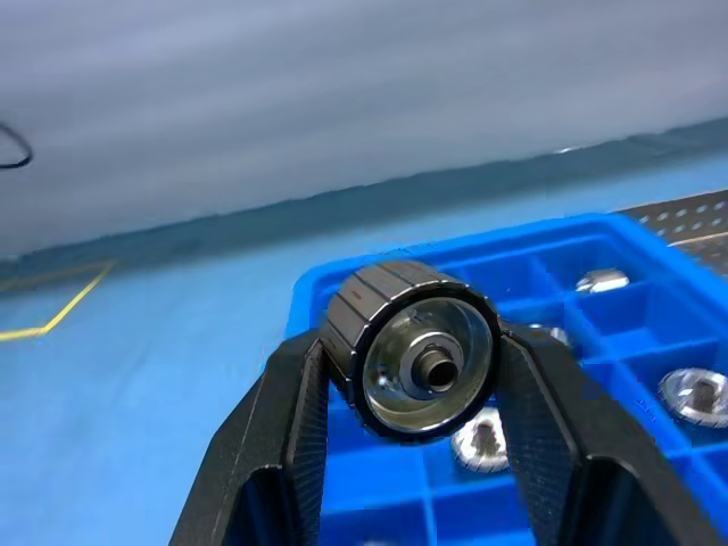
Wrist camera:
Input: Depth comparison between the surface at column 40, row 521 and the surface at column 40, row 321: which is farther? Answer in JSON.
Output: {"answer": "surface at column 40, row 321"}
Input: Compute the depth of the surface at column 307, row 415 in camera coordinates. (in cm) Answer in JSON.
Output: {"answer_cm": 7.4}
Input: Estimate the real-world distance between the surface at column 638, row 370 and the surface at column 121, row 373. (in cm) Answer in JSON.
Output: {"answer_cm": 34.5}
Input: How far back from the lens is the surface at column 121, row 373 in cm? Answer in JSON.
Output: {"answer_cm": 34.3}
